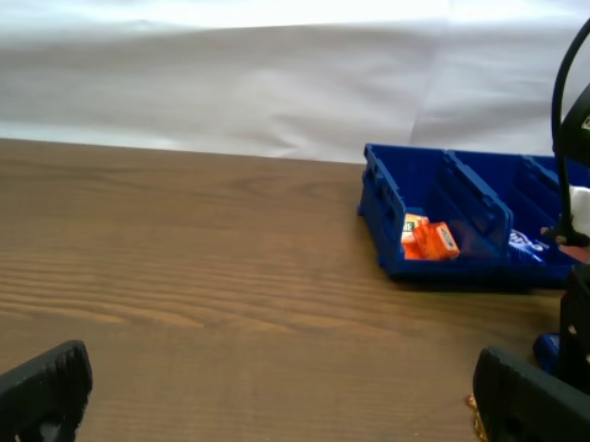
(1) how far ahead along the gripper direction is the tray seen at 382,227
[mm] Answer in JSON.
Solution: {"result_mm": 293}
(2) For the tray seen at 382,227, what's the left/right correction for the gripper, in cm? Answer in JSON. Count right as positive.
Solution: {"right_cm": 9.1}
